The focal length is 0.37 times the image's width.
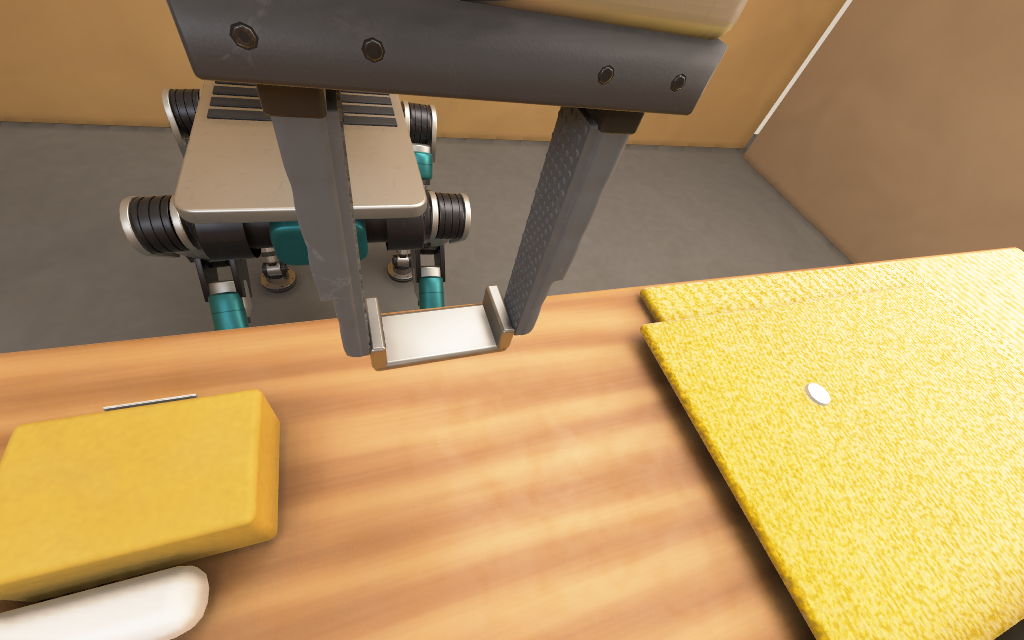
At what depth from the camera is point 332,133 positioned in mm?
109

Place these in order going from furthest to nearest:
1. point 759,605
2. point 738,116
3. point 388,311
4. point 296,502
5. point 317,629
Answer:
point 738,116 > point 388,311 > point 759,605 > point 296,502 > point 317,629

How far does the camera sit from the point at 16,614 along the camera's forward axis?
211 mm

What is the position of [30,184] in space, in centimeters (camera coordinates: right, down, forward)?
(-156.6, -44.1, 130.5)

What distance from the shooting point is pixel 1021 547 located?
366 mm

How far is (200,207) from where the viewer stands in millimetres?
564

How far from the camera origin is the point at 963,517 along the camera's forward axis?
37.2 centimetres

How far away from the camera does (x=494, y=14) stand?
88 millimetres

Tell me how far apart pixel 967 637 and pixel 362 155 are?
91.0cm

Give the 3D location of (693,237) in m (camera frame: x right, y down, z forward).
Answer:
(0.858, -0.390, 1.898)

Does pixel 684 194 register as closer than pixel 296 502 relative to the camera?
No

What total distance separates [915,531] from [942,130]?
2.19 meters

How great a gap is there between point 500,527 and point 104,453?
259 millimetres

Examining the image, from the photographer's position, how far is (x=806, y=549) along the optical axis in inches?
12.74

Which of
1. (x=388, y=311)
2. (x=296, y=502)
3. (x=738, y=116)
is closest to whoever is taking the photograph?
(x=296, y=502)

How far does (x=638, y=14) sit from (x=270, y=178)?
27.06 inches

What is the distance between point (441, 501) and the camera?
0.32 meters

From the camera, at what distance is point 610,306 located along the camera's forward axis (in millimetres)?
485

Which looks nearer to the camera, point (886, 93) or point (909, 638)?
point (909, 638)

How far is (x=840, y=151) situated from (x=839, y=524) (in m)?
2.42

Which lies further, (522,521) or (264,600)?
(522,521)

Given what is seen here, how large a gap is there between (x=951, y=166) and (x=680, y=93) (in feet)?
7.96

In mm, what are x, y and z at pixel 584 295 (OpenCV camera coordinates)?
(88, -30, 488)
